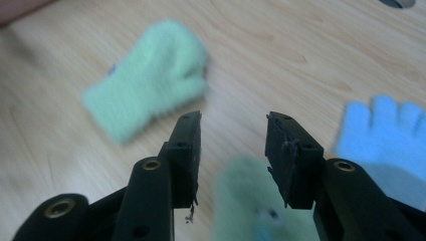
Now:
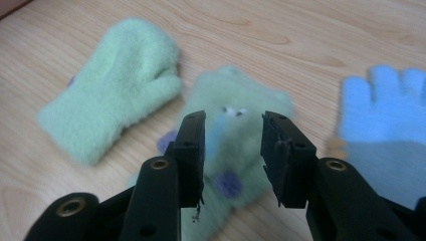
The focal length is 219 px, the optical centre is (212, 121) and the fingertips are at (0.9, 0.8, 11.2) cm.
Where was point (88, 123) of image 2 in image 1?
[125, 108]
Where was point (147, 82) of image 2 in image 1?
[177, 81]
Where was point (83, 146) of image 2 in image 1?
[119, 127]
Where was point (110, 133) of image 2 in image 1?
[142, 120]
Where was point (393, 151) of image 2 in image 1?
[379, 173]
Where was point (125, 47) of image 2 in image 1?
[162, 47]
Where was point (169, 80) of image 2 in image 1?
[196, 81]
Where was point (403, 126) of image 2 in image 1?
[392, 152]
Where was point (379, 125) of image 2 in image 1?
[371, 148]
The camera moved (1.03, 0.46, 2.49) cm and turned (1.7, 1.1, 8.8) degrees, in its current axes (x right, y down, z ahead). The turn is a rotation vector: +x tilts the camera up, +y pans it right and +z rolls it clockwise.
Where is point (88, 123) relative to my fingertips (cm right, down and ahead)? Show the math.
Same point in image 1: (125, 108)
Lens distortion: small
Corrected for the turn = (125, 108) rotated by (-1.7, -1.1, -8.8) degrees = (120, 128)
Parallax in x = 120 − 88 = 32 px
Pixels from centre = 120 − 212 = -92 px
Depth = (focal length × move right − pixels from centre × move ahead) ÷ parallax = (219 × 1.03 − (-92) × 2.49) ÷ 32 = (225.57 − (-229.08)) ÷ 32 = 454.65 ÷ 32 = 14.2 cm
Right of the camera = (x − centre x) × depth ÷ focal length = (88 − 212) × 14.2 ÷ 219 = -8.0 cm
Down from the camera = (y − centre y) × depth ÷ focal length = (123 − 121) × 14.2 ÷ 219 = 0.1 cm
From the fingertips = (right, down, depth) − fingertips = (-8.0, 0.1, 14.2) − (0.9, 0.8, 11.2) = (-8.9, -0.7, 3.0) cm
Is that point where the fingertips would close? no
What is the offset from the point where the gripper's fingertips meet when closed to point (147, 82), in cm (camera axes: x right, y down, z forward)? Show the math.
Same point in image 1: (177, 81)
Lens distortion: small
Corrected for the turn = (177, 81) rotated by (-1.7, -1.1, -8.8) degrees = (168, 94)
Parallax in x = 168 − 147 = 21 px
Pixels from centre = 168 − 212 = -44 px
Depth = (focal length × move right − pixels from centre × move ahead) ÷ parallax = (219 × 1.03 − (-44) × 2.49) ÷ 21 = (225.57 − (-109.56)) ÷ 21 = 335.13 ÷ 21 = 16.0 cm
Right of the camera = (x − centre x) × depth ÷ focal length = (147 − 212) × 16.0 ÷ 219 = -4.7 cm
Down from the camera = (y − centre y) × depth ÷ focal length = (82 − 121) × 16.0 ÷ 219 = -2.8 cm
From the fingertips = (right, down, depth) − fingertips = (-4.7, -2.8, 16.0) − (0.9, 0.8, 11.2) = (-5.6, -3.6, 4.8) cm
Is that point where the fingertips would close? no
